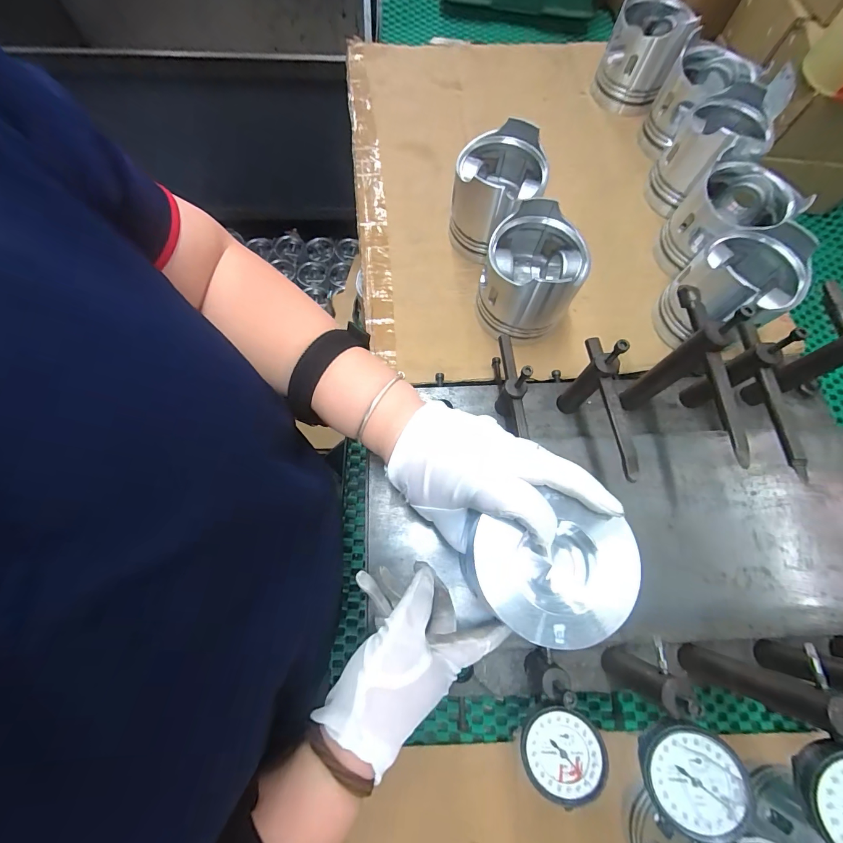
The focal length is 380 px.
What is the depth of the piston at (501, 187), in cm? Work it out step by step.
Opposite edges: (539, 131), (449, 229)
Real size ≈ 15.7 cm
Size in the image = √((539 − 449)² + (229 − 131)²) = 133 px
Distance from the camera = focal length × real size ÷ size in the image = 380 × 15.7 ÷ 133 = 44.9 cm
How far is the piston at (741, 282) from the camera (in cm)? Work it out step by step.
Opposite edges: (656, 304), (811, 264)
Real size ≈ 17.7 cm
Size in the image = √((811 − 656)² + (304 − 264)²) = 160 px
Distance from the camera = focal length × real size ÷ size in the image = 380 × 17.7 ÷ 160 = 42.0 cm
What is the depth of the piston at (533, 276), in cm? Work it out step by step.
Opposite edges: (533, 198), (533, 339)
Real size ≈ 15.8 cm
Size in the image = 339 − 198 = 141 px
Distance from the camera = focal length × real size ÷ size in the image = 380 × 15.8 ÷ 141 = 42.6 cm
